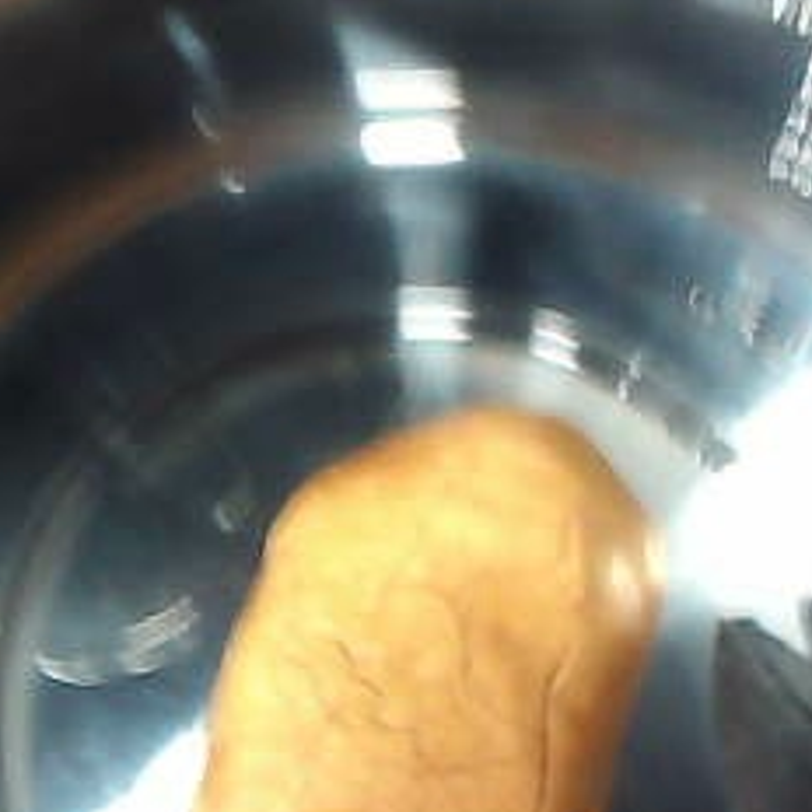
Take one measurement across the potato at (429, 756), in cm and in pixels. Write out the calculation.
True size: about 5.0 cm
Edges: (211, 697), (605, 805)
Size in pixels = sqrt((605 - 211)^2 + (805 - 697)^2) = 409 px
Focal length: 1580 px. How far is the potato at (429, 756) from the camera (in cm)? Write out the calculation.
Distance from the camera = focal length * true size / size in pixels = 1580 * 5.0 / 409 = 19.3 cm
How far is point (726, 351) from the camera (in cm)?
24.2
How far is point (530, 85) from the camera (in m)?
0.228
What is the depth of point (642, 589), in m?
0.205
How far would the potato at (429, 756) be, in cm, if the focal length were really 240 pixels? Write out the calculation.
Distance from the camera = focal length * true size / size in pixels = 240 * 5.0 / 409 = 2.9 cm
